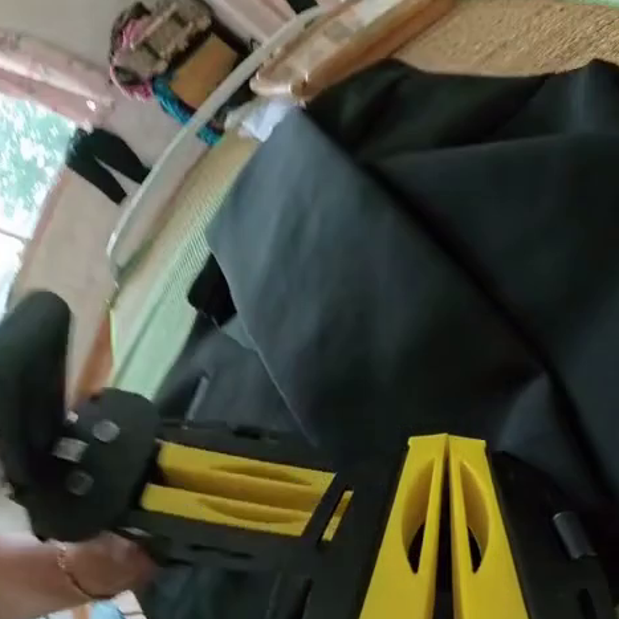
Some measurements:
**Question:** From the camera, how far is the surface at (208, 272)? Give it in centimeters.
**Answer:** 58 cm

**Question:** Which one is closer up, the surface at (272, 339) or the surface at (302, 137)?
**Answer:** The surface at (272, 339)

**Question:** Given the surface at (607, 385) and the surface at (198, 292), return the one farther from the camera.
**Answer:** The surface at (198, 292)

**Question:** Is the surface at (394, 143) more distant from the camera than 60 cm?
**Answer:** Nope

